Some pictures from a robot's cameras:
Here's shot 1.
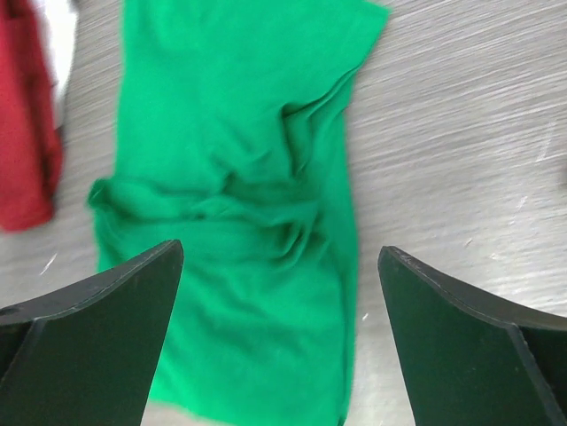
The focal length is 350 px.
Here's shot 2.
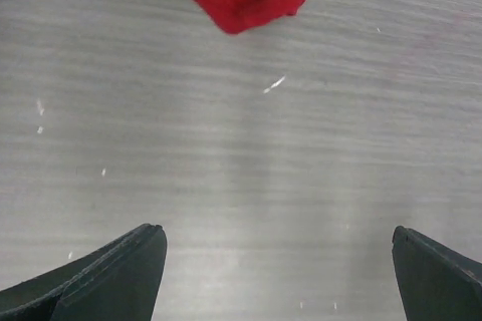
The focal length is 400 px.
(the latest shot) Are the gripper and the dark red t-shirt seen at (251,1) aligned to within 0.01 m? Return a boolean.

false

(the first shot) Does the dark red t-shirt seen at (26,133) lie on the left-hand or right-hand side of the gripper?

left

